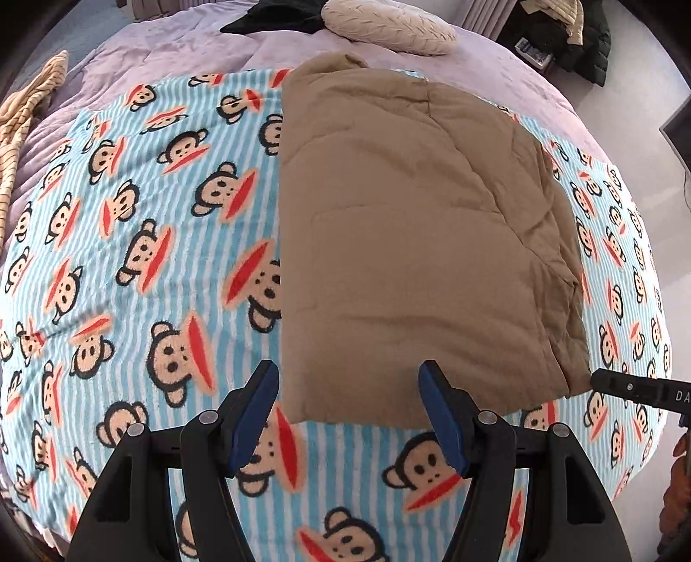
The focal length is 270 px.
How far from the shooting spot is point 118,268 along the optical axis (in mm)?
205

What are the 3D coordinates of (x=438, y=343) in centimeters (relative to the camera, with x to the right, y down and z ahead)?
(4.7, 2.5, 13.2)

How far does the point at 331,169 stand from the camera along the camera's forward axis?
0.159 m

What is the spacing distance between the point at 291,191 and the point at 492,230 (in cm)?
13.7

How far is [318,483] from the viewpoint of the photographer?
17.7 cm

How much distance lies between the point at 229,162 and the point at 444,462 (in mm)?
383

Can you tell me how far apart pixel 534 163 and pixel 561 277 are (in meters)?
0.104

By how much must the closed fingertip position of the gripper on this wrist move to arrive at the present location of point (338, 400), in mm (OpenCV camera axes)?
(-5, 22, 7)

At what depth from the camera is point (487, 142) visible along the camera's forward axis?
16.4cm

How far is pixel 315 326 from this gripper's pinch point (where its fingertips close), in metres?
0.027

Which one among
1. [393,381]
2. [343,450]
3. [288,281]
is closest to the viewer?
[393,381]

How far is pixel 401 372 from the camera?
13.1cm

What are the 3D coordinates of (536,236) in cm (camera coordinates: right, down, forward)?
(14.2, -4.4, 16.0)

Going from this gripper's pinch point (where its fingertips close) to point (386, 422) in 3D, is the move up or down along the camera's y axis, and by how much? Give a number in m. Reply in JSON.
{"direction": "down", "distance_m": 0.035}

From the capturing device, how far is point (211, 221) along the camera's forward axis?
0.237 meters

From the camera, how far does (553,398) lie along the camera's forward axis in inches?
5.59

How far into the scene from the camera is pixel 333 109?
17.3 cm

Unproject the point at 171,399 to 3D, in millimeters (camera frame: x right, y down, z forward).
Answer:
(-151, 89, 180)

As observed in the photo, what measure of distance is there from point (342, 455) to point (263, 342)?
0.378ft

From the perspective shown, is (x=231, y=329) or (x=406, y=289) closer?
(x=406, y=289)

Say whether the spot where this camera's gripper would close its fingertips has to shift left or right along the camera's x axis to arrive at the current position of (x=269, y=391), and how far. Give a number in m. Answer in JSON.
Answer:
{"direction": "left", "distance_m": 0.032}

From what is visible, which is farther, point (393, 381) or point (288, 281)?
point (288, 281)

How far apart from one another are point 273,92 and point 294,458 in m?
0.449

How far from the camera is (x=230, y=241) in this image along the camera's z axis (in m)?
0.236

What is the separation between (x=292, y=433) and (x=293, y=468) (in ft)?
0.102

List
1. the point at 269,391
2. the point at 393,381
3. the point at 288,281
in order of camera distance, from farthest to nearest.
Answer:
the point at 288,281 → the point at 393,381 → the point at 269,391

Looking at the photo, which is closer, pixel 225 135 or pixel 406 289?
pixel 406 289
